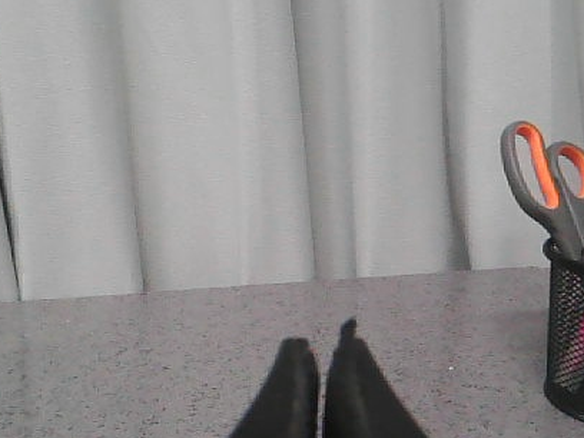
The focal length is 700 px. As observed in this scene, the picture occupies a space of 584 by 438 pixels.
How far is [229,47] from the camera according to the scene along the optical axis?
1.969 ft

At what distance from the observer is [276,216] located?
2.090 feet

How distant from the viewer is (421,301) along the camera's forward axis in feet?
1.977

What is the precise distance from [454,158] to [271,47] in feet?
0.700

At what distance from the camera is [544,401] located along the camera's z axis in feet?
1.421

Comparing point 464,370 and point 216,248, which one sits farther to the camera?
point 216,248

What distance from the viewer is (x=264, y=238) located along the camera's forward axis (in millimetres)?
640

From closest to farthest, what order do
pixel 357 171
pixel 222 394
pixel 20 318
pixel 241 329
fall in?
pixel 222 394 → pixel 241 329 → pixel 20 318 → pixel 357 171

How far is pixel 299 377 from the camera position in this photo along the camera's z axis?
96 millimetres

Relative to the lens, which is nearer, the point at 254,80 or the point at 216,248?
the point at 254,80

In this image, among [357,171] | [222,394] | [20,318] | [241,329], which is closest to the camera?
[222,394]

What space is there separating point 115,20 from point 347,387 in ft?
1.872

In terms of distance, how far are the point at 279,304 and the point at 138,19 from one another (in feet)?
0.908

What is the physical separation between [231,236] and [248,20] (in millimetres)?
195

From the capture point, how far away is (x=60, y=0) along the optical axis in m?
0.572

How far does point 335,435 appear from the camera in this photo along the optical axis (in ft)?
0.308

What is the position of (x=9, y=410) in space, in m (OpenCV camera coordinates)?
(-0.174, 0.117, 0.453)

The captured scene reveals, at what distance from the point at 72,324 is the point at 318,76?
298 mm

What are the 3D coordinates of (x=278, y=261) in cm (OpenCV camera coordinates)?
(-1.2, 3.9, 65.1)

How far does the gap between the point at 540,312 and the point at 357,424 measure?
20.78 inches

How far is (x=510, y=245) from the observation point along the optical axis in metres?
0.680

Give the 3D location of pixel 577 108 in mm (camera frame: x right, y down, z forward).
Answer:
(268, -104, 650)
